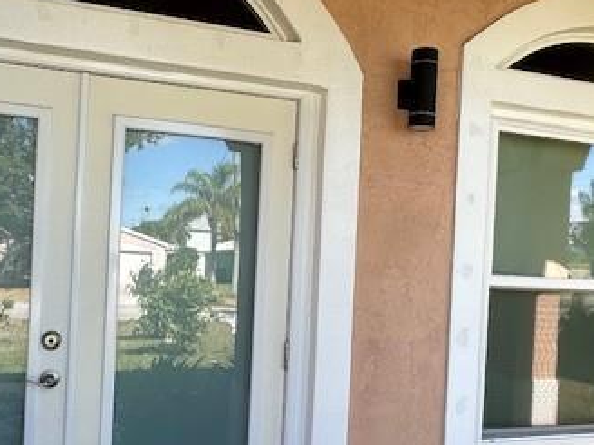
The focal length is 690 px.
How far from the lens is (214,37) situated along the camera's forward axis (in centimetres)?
281

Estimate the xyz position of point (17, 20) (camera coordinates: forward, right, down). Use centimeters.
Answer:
(255, -100, -72)

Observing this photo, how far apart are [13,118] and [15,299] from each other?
2.25ft

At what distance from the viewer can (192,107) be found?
286 cm

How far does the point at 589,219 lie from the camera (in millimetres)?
3581

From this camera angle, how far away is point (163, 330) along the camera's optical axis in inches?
111

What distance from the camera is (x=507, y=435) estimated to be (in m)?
3.32

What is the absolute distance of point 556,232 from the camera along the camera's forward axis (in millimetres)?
3494

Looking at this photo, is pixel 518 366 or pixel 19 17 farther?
pixel 518 366

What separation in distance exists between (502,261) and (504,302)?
0.21 m

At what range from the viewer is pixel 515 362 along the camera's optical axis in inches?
133

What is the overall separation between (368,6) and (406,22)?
0.62 ft

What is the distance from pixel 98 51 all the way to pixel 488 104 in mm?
1705

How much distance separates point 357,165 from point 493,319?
106cm

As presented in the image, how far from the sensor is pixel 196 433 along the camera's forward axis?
112 inches

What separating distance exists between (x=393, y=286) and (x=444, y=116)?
79 centimetres

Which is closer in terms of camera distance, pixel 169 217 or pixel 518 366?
pixel 169 217

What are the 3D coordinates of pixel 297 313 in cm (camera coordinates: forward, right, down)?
(293, 0, 39)

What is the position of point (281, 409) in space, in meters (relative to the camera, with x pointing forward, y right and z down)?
(2.93, -0.07, 0.81)

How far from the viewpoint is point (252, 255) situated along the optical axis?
2949 millimetres
